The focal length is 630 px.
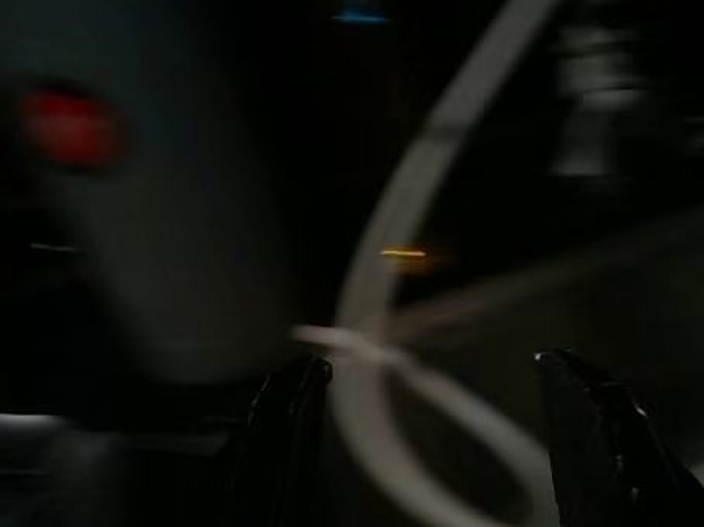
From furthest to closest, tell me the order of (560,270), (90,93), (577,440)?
(560,270), (90,93), (577,440)

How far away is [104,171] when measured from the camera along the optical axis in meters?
0.312

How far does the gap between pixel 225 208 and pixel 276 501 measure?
26.9 cm

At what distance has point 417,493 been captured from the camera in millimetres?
294

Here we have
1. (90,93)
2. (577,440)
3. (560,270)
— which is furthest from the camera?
(560,270)

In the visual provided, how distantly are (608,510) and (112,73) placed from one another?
0.928 feet

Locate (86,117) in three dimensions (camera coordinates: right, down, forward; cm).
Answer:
(-12.2, -6.7, 29.9)

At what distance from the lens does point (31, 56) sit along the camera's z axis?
29.3 centimetres

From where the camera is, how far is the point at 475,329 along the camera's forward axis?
408 millimetres

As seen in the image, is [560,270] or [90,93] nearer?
[90,93]

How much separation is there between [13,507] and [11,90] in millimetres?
199

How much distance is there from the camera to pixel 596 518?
7.6 cm

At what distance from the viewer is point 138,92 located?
296mm

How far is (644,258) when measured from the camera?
42.2 centimetres

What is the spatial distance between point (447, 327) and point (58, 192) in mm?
238

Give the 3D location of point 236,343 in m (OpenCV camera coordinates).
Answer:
(-0.065, 0.045, 0.357)

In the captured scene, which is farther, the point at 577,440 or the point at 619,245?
the point at 619,245

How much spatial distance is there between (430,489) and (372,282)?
109 millimetres

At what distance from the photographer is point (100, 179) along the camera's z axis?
31.4 cm

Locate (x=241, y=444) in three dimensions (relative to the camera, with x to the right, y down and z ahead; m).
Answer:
(-0.014, 0.024, 0.082)

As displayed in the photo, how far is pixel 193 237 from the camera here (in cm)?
33.0

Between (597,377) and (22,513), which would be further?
(22,513)

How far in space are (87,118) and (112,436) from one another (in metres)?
0.166
